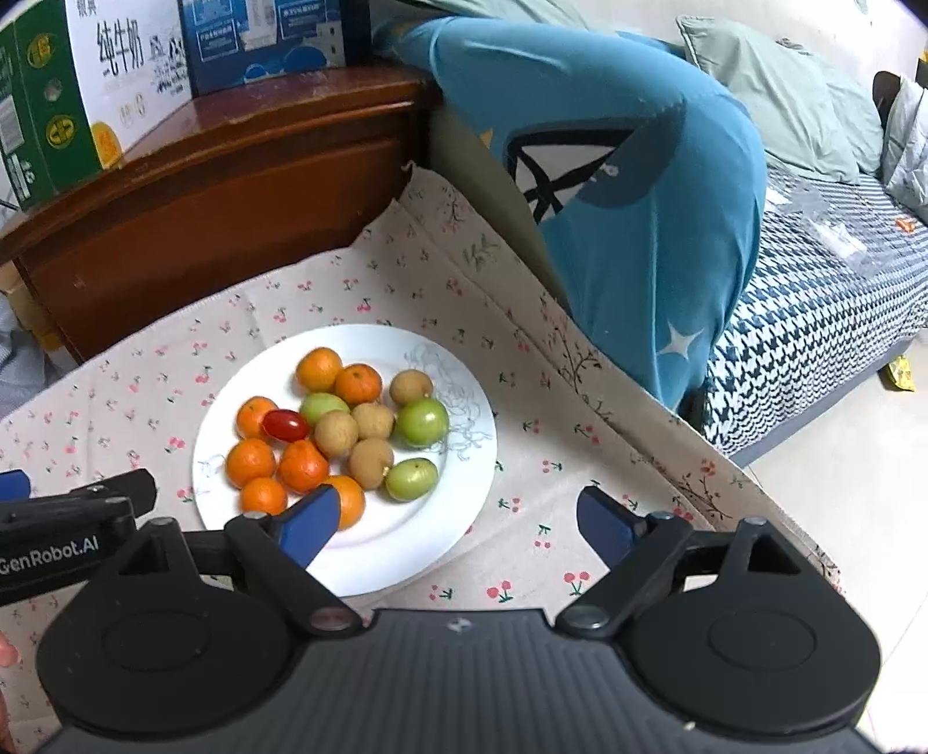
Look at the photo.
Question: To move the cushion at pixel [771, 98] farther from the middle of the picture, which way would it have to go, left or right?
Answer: right

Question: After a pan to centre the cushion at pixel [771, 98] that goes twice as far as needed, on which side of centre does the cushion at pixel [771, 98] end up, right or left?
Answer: left

